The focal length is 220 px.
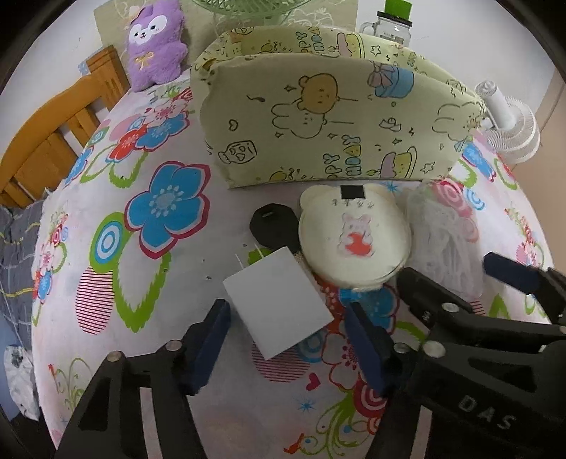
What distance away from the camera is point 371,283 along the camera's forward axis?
12.0cm

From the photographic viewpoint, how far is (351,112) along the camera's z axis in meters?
0.097

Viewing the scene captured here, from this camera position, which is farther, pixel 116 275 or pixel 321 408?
pixel 116 275

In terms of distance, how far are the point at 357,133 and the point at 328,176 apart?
0.044 m

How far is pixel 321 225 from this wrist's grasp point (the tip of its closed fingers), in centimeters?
5.4

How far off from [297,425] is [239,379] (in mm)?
45

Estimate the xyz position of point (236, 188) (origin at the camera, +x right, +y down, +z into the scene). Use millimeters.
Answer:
(-38, -45, 161)

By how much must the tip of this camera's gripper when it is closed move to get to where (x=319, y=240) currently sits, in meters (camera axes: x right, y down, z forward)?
(0.021, -0.038, 0.002)

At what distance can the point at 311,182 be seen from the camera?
160mm

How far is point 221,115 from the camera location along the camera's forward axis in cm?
9.4

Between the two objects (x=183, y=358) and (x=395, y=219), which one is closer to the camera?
(x=183, y=358)

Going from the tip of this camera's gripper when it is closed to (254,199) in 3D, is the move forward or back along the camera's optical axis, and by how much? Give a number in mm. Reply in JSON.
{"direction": "forward", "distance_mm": 25}

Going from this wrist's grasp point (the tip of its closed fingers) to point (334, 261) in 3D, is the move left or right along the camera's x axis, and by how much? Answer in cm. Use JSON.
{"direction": "right", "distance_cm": 2.9}

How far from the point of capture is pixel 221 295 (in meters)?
0.127

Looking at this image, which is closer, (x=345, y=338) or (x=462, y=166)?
(x=345, y=338)

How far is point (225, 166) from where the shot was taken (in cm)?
13.2

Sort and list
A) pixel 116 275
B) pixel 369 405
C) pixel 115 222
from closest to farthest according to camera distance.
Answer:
pixel 369 405
pixel 116 275
pixel 115 222

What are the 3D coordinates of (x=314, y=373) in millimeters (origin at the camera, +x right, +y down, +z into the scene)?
(17, 72, 108)

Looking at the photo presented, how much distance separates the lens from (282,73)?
75 millimetres

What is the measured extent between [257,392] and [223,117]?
0.152 meters

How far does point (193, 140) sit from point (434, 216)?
23.1 cm

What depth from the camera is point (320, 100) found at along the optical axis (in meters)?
0.090

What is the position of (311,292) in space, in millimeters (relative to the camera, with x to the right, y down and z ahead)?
(13, 22, 103)

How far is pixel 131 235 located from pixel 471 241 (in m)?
0.293

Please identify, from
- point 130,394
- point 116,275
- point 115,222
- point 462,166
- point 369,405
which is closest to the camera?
point 130,394

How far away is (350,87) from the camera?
0.270 feet

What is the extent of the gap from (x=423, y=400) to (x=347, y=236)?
0.102m
